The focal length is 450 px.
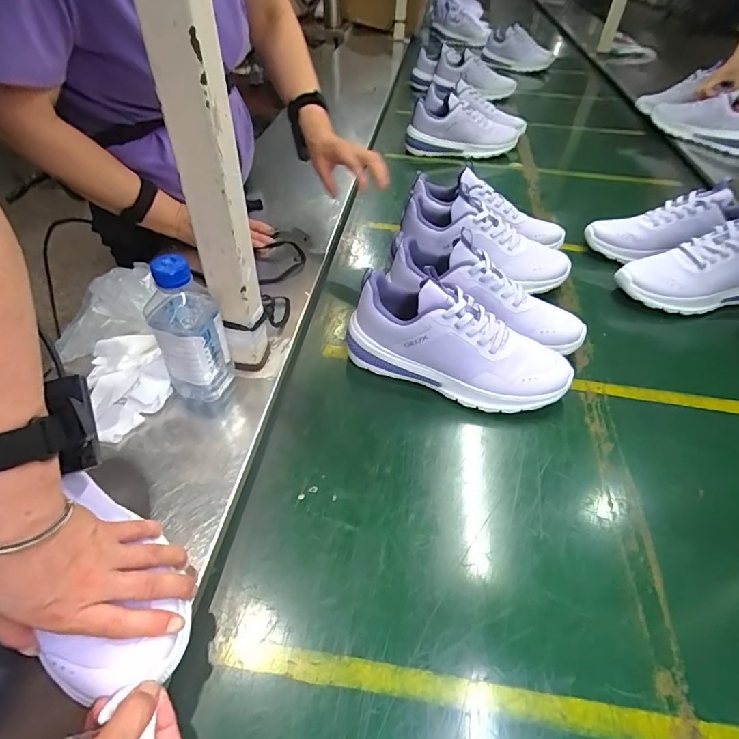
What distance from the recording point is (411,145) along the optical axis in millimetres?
1031

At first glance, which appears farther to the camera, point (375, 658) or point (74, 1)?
point (74, 1)

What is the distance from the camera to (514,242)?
66.7 cm

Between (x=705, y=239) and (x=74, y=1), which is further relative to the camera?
(x=705, y=239)

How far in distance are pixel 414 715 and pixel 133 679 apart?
0.20 m

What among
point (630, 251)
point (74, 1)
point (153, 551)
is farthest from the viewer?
point (630, 251)

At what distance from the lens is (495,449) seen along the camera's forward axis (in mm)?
497

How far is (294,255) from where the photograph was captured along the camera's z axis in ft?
2.29

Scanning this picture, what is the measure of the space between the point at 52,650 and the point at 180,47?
1.327ft

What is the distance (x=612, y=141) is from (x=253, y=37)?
0.99 m

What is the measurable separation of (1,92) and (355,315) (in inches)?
18.63

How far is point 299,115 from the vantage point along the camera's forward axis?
70.2cm

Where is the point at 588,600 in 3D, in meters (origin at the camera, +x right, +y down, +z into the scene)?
(0.191, 0.202, 0.393)

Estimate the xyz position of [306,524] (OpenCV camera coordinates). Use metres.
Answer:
(-0.061, 0.149, 0.432)

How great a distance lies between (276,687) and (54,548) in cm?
19.0

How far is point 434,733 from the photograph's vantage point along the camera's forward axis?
324 mm

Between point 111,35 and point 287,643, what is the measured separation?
656 millimetres

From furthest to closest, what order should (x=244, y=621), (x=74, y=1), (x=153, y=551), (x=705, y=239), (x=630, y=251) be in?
(x=630, y=251)
(x=705, y=239)
(x=74, y=1)
(x=244, y=621)
(x=153, y=551)

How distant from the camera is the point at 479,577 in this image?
0.41m

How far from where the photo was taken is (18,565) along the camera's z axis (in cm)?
26.8

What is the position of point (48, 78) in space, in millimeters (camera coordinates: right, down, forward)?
(-364, -330, 510)

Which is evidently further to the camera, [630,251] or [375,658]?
[630,251]

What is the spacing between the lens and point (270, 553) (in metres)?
0.41
